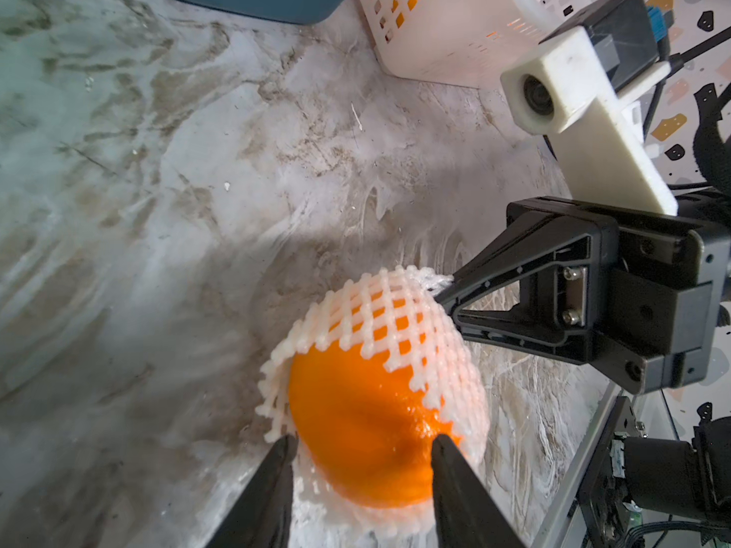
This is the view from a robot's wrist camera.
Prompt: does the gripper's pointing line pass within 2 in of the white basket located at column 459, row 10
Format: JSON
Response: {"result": false}

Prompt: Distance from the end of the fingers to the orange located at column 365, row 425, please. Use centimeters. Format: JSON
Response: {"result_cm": 0.7}

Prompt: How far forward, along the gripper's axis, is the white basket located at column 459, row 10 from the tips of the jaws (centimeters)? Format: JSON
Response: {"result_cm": 17.2}

